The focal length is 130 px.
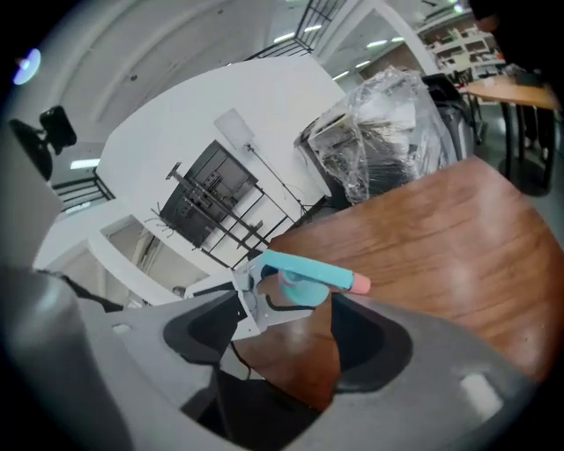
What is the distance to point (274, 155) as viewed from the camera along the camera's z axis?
1.519 meters

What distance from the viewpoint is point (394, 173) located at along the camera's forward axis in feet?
1.440

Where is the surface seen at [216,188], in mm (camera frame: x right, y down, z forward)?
(-743, -409, 1353)

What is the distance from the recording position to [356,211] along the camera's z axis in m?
0.440

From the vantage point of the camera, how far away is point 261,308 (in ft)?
0.581

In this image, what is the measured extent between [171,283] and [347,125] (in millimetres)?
4033

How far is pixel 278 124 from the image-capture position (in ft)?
4.679

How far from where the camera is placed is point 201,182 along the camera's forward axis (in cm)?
127.9

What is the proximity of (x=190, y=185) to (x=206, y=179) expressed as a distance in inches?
7.37

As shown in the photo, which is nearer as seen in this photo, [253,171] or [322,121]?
[322,121]

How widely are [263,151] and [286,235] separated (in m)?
1.258

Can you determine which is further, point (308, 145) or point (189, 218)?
point (189, 218)

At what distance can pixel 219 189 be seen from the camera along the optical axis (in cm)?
136.5

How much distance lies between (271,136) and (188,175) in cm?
108.8

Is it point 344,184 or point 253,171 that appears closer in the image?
point 344,184

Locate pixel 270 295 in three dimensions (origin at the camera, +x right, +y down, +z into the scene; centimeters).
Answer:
(-4.7, 26.0, 46.2)

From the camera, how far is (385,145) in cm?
38.5

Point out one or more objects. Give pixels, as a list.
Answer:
- table (457, 256)
